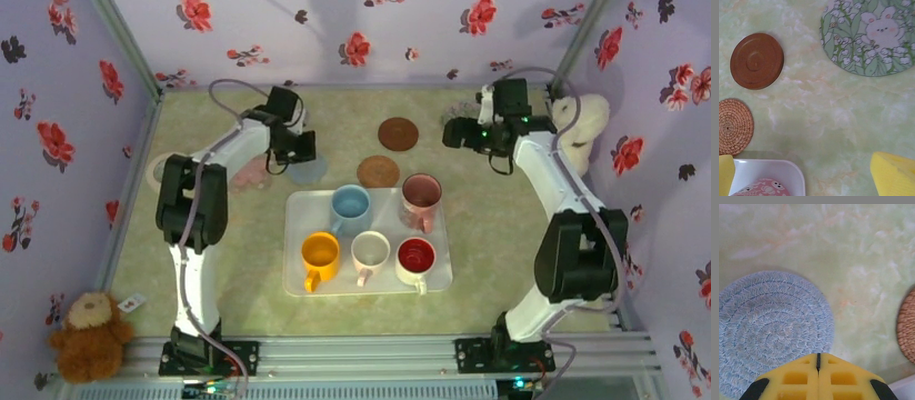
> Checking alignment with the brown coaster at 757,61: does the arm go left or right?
left
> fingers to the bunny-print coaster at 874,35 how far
~24.0cm
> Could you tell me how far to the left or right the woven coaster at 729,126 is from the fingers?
left 13.4cm
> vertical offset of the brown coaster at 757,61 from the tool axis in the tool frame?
up 1.0cm
